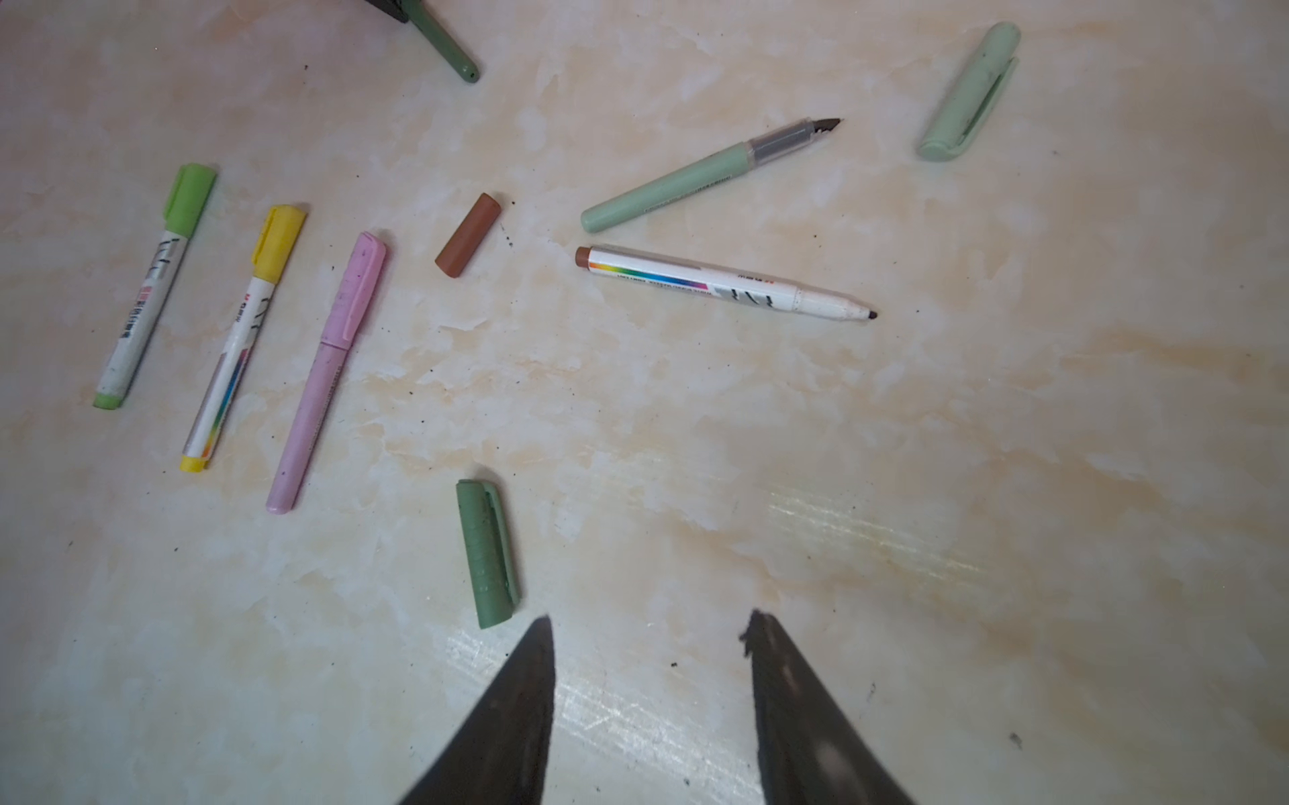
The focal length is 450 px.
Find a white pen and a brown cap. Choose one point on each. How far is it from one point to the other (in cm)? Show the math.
White pen: at (669, 272), depth ~ 19.6 cm
Brown cap: at (467, 236), depth ~ 22.1 cm
Difference in the image plane ~ 10.1 cm
Depth difference = 22.1 - 19.6 = 2.5 cm
Straight-line distance = sqrt(difference in the image plane**2 + depth difference**2) = sqrt(10.1**2 + 2.5**2) = 10.4 cm
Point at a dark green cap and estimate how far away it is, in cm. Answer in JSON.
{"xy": [485, 532], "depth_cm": 19.1}
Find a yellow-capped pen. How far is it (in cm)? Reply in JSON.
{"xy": [284, 222], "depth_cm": 24.7}
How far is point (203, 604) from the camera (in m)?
0.223
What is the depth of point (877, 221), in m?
0.193
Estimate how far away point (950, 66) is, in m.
0.199
